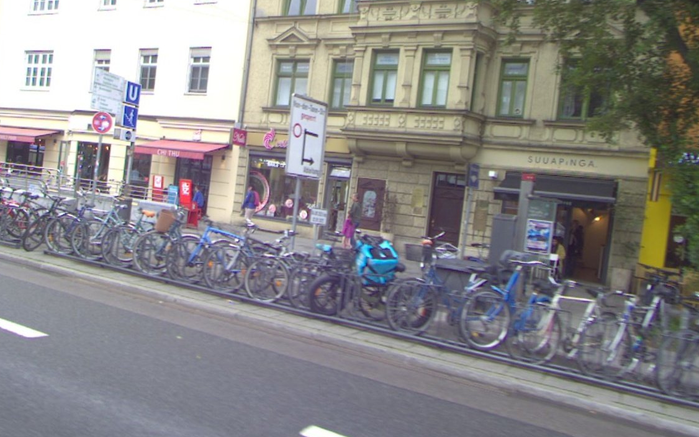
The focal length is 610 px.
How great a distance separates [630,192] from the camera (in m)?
18.3

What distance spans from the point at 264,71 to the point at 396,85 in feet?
19.0

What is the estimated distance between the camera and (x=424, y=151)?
64.8 ft

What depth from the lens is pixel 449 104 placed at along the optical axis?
62.8ft

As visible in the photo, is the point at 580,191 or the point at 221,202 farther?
the point at 221,202

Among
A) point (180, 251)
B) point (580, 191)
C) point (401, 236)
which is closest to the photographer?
point (180, 251)

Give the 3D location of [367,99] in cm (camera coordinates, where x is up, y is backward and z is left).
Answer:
(376, -2025, -55)

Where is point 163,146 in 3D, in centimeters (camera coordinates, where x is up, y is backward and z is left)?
(271, -2315, 727)

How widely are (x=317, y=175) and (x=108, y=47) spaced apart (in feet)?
59.1

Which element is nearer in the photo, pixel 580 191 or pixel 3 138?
pixel 580 191

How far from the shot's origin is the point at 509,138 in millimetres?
19564

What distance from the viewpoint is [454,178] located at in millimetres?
23366

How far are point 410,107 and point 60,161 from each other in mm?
16152

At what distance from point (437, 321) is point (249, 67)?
17.7 metres

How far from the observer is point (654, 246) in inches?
713

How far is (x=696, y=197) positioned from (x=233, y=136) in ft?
50.2

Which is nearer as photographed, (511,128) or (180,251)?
(180,251)

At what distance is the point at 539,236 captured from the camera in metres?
12.8

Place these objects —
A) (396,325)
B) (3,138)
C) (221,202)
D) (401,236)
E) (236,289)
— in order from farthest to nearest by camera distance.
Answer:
1. (3,138)
2. (221,202)
3. (401,236)
4. (236,289)
5. (396,325)

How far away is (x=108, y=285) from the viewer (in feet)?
28.6

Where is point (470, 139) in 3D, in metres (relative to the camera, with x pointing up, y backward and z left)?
(2.31, -19.14, -3.58)

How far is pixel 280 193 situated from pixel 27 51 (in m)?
14.7

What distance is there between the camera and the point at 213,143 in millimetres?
23775
